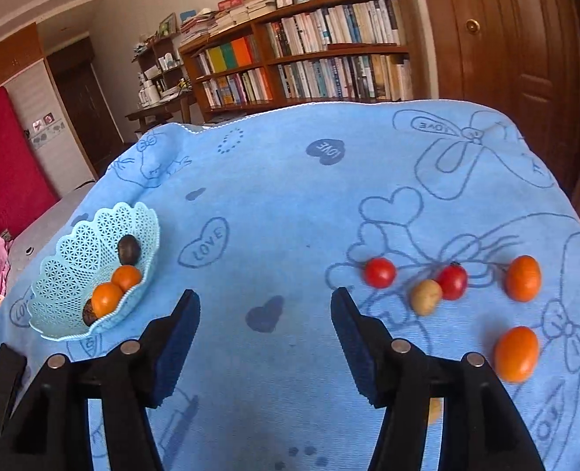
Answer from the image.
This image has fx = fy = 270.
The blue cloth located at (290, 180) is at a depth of 366 millimetres.
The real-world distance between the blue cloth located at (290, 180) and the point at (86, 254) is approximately 319 millimetres.
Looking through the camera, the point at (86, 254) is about 312 millimetres away.
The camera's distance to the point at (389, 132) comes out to 407 millimetres.
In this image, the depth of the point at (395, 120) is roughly 425 millimetres.
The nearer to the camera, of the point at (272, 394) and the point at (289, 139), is the point at (272, 394).
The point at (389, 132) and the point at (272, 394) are 410 millimetres apart.
